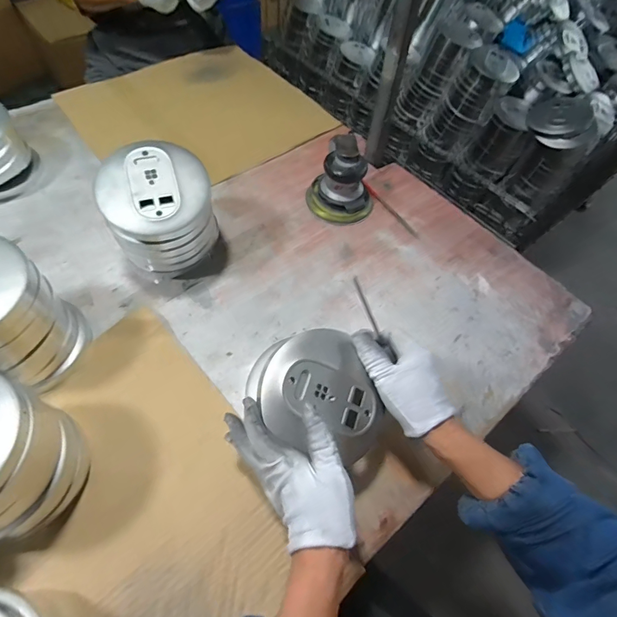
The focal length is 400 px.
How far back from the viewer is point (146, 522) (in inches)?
16.47

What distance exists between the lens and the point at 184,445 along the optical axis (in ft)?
1.515

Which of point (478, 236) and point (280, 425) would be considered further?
point (478, 236)

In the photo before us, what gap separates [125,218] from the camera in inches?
18.40

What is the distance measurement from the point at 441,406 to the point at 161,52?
1.089 meters

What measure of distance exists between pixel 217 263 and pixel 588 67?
1.093 m

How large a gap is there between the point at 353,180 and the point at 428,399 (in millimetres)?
389

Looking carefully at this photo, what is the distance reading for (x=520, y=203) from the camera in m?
1.046

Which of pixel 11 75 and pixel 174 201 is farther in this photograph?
pixel 11 75

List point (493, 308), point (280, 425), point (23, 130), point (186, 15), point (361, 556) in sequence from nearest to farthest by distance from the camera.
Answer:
point (280, 425) → point (361, 556) → point (493, 308) → point (23, 130) → point (186, 15)

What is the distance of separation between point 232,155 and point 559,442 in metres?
1.226

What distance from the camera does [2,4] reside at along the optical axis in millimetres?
1789

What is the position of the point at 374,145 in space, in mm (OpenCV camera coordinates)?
(122, -299, 731)

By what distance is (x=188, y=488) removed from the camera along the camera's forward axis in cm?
43.6

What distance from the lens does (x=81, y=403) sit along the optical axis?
1.552 feet

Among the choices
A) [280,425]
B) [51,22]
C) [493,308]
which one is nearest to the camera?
[280,425]

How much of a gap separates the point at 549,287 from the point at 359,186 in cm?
33.8

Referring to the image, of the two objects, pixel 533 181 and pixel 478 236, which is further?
pixel 533 181

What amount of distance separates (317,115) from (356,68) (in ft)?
2.013

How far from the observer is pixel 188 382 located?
1.650ft

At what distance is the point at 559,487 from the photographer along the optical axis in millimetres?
353

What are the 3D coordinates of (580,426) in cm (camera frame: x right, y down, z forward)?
(100.2, 43.4, 146.7)

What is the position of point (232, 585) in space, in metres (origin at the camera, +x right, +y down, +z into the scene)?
(-0.075, 0.274, 0.393)
